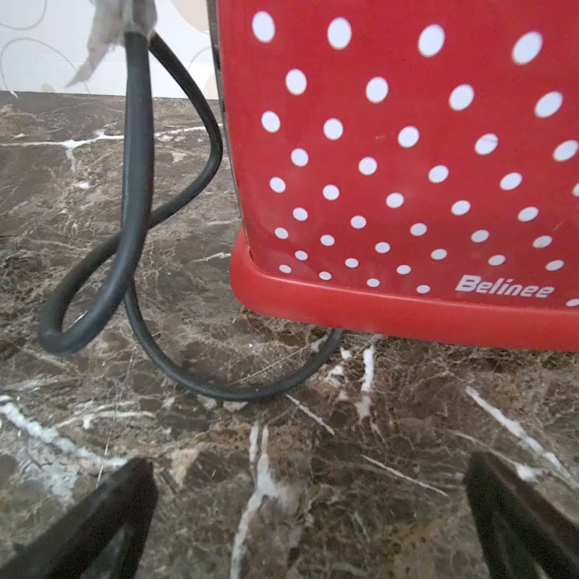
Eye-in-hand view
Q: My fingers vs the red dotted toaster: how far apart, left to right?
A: 6.3 cm to the right
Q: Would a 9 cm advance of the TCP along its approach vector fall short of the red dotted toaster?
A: no
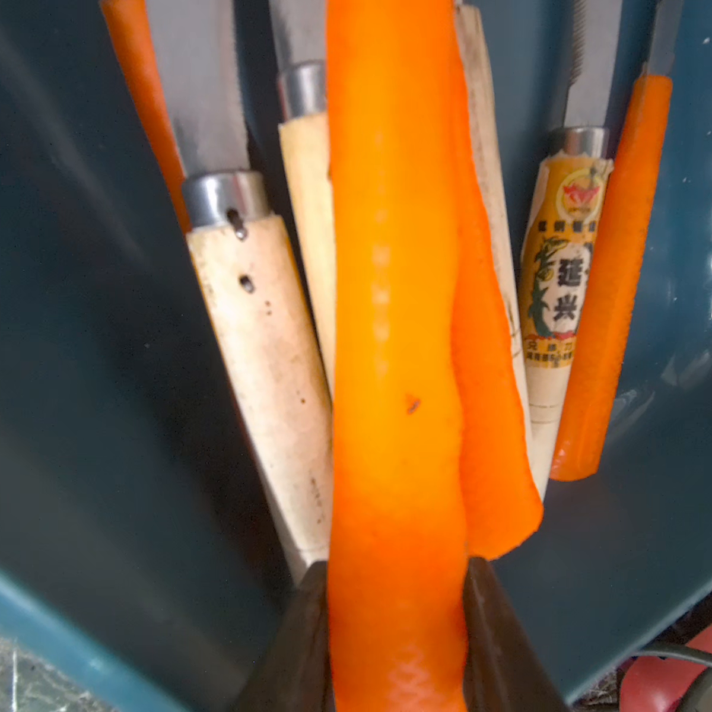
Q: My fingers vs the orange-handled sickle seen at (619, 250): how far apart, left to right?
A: 7.9 cm to the right
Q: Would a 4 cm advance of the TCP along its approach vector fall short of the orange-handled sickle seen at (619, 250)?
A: yes
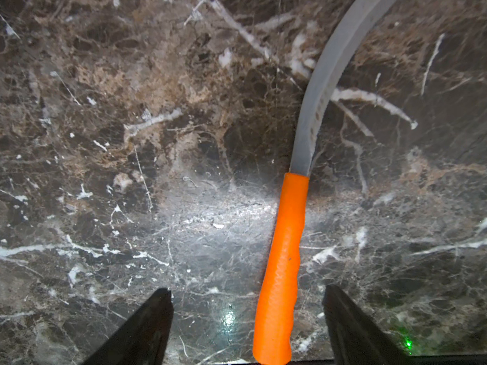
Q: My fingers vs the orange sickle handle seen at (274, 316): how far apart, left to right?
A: 1.8 cm to the right
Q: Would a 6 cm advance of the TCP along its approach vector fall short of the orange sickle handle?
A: no
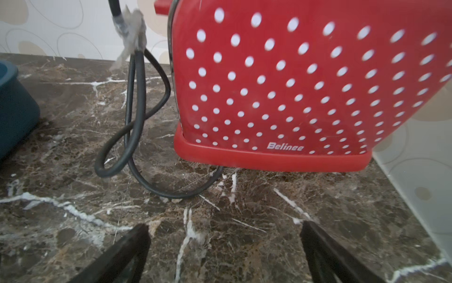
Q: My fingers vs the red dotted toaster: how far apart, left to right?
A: 5.8 cm to the right
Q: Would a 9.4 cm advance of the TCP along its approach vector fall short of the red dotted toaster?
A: no
